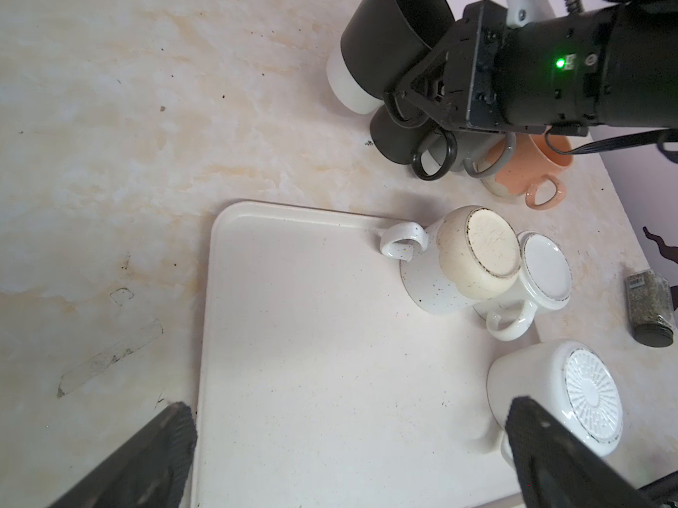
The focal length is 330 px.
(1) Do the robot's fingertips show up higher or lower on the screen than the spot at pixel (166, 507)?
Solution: In the photo, the robot's fingertips appear higher than the spot at pixel (166, 507).
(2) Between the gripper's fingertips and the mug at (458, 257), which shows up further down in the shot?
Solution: The gripper's fingertips are further down in the shot.
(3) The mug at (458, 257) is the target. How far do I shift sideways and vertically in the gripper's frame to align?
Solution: The in-plane displacement from the gripper axis to the mug at (458, 257) amounts to 4.0 in to the right and 2.6 in down.
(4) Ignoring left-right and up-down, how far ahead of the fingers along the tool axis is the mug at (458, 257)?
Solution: The forward offset of the mug at (458, 257) from the gripper's fingertips along the gripper's pointing direction is 7.7 in.
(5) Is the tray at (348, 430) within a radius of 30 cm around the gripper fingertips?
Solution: yep
